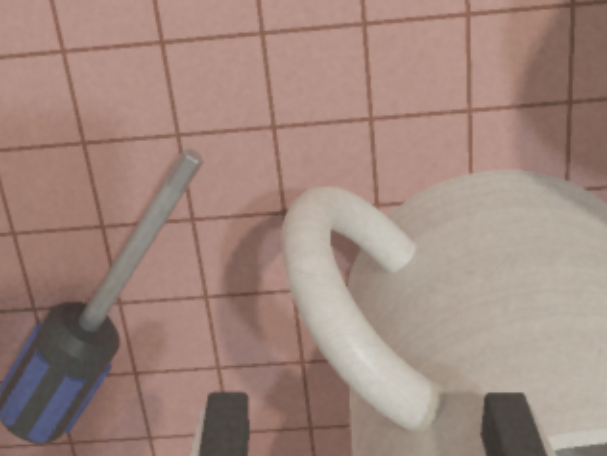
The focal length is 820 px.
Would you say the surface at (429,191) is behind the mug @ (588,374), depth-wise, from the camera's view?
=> Yes
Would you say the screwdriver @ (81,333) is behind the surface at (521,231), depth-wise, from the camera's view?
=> Yes
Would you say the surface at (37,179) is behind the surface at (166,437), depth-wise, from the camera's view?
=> No
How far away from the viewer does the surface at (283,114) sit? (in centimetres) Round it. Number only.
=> 21
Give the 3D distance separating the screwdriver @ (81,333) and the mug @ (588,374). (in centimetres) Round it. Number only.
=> 14
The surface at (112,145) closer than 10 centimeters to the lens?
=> No
